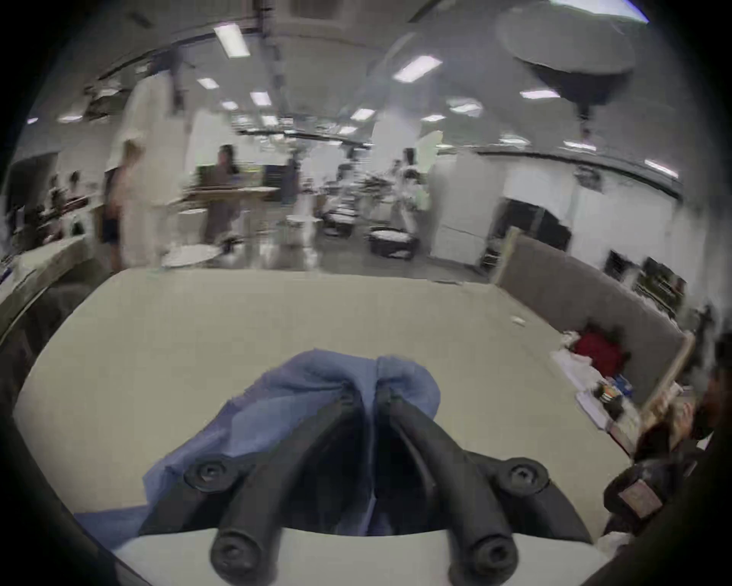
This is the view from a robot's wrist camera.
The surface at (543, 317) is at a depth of 86 centimetres.
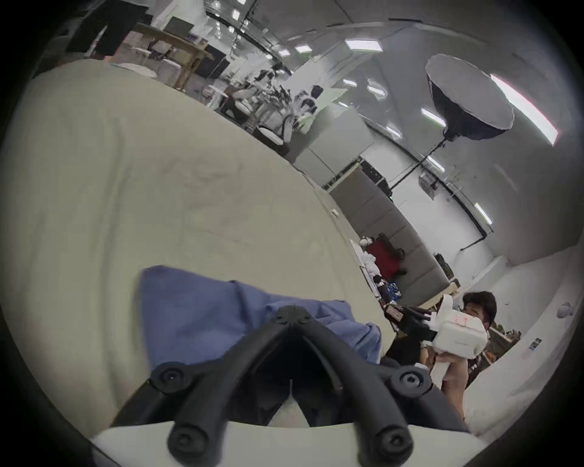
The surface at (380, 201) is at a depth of 113 centimetres.
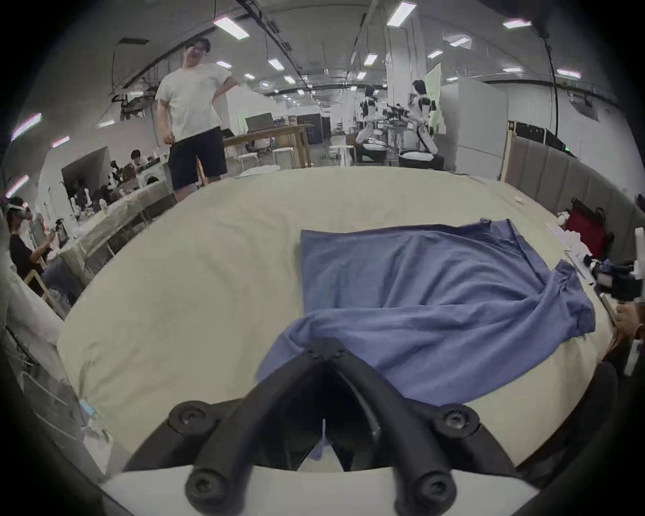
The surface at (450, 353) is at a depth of 15 centimetres.
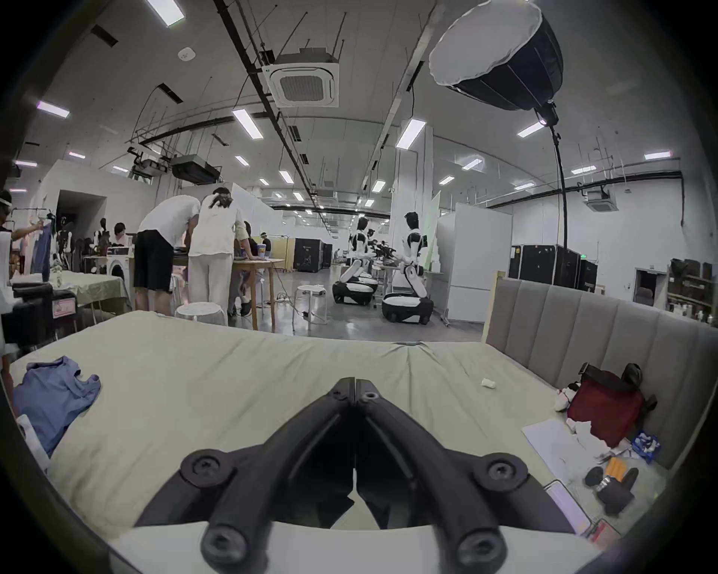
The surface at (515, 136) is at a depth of 395 centimetres.
